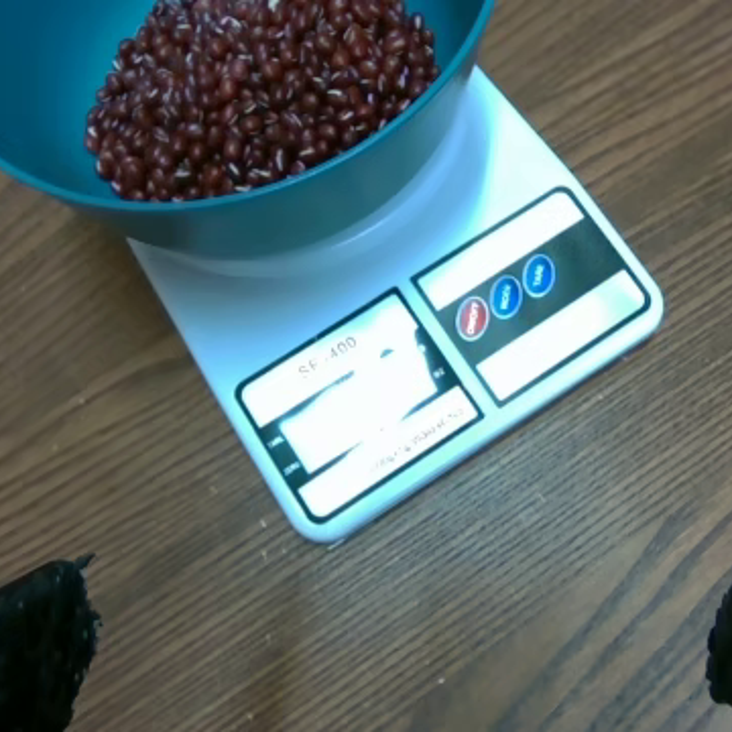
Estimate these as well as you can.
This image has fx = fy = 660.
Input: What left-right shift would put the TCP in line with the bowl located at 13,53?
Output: That's 0.130 metres to the left.
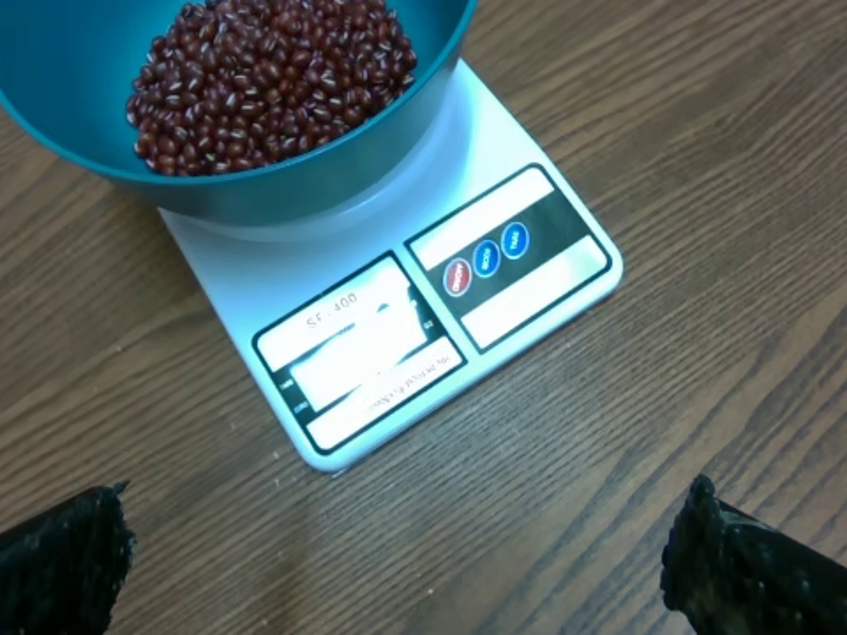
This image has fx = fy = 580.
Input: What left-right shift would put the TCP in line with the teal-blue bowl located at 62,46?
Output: That's 0.129 metres to the left.
